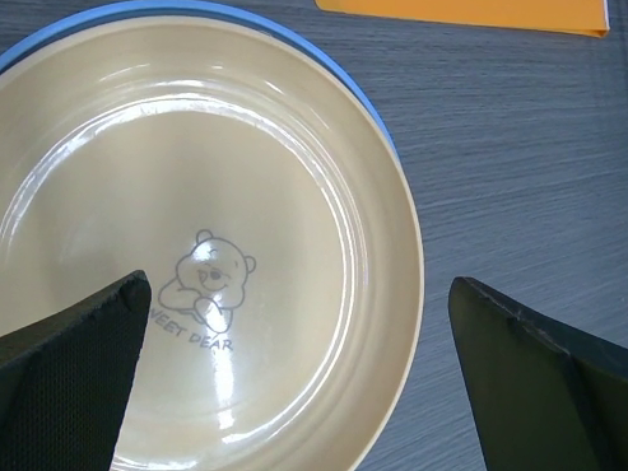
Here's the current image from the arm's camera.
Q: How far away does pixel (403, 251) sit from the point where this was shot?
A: The camera is 237mm from pixel (403, 251).
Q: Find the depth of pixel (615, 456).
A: 72mm or so.
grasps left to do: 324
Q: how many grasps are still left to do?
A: 324 grasps
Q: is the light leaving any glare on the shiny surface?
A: yes, bright white reflections
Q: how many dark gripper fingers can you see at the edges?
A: two
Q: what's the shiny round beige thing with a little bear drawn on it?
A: it's a beige plate with a raised rim.
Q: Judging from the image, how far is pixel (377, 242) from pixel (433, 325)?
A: I get 87mm.
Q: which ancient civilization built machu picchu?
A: the inca built machu picchu.
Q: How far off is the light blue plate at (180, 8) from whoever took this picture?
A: Depth: 179mm.
